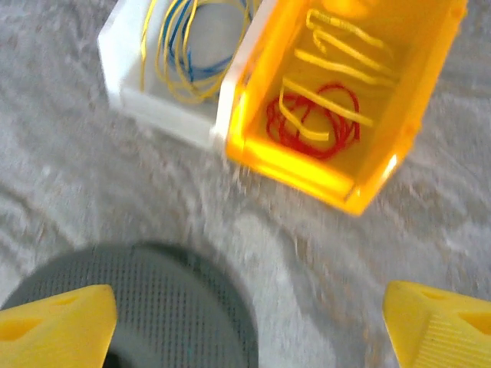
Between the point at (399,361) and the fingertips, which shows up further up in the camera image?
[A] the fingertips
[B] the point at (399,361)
A
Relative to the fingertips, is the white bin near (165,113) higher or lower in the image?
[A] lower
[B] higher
B
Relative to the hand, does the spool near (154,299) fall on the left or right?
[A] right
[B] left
B
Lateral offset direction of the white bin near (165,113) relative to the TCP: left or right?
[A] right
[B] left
B
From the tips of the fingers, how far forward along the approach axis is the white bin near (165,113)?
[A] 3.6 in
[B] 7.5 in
B
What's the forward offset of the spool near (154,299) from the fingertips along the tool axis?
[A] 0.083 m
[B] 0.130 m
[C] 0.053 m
A
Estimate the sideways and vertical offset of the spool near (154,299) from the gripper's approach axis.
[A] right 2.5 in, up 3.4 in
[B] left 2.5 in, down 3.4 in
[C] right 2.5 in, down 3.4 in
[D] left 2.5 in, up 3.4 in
B
